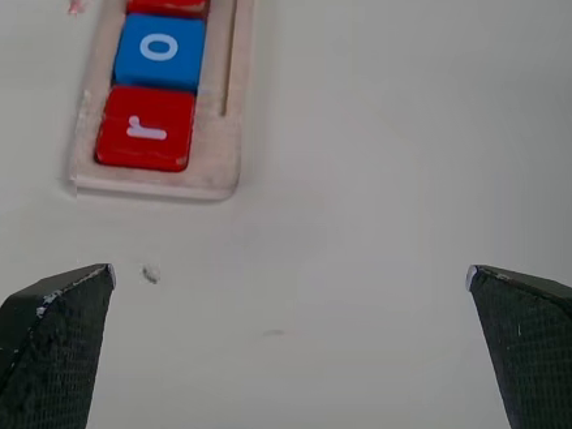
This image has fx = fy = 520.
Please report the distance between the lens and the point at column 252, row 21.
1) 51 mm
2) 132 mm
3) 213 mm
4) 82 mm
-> 3)
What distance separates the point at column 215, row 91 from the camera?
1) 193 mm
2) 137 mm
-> 1)
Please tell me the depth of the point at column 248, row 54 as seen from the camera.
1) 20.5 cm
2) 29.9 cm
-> 1)
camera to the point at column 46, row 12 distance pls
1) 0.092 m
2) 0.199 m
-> 2)
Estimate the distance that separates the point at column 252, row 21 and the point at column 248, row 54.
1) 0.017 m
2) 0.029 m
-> 1)
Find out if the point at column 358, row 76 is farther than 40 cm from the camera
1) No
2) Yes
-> 1)
